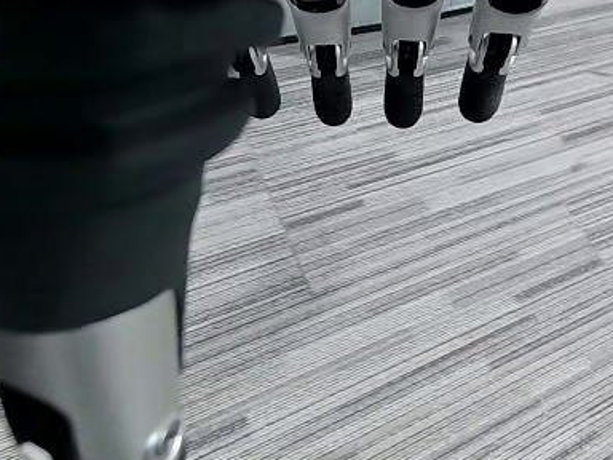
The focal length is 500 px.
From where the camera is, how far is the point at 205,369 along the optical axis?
0.632 metres

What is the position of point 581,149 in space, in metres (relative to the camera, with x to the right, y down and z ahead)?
(0.491, -0.144, 0.851)

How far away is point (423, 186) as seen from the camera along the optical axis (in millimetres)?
787

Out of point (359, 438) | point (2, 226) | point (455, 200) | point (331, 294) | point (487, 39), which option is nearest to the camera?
point (2, 226)

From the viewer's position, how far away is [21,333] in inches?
2.60

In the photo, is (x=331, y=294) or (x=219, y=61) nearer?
(x=219, y=61)

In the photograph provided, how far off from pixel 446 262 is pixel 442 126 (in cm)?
25.7

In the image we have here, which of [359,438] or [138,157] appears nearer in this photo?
[138,157]

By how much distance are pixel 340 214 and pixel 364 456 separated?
1.079 ft

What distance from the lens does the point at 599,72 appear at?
3.093ft

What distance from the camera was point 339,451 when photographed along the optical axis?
0.599 meters

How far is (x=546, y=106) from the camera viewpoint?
89.1cm

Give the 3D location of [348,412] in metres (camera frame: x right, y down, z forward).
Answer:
(0.052, 0.225, 0.620)

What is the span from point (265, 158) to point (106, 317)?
72.6 centimetres

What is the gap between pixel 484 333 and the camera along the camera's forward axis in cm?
68.0

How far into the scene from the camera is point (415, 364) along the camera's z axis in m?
0.652

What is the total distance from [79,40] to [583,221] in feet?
2.857

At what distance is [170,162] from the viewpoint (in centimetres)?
6.5

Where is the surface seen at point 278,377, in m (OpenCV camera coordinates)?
(-0.034, 0.183, 0.633)

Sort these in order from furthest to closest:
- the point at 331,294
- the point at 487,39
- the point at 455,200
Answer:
the point at 455,200, the point at 331,294, the point at 487,39

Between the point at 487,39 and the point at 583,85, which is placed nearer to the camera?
the point at 487,39

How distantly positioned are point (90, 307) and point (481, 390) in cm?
66.3

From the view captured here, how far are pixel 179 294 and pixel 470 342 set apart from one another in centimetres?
65.7
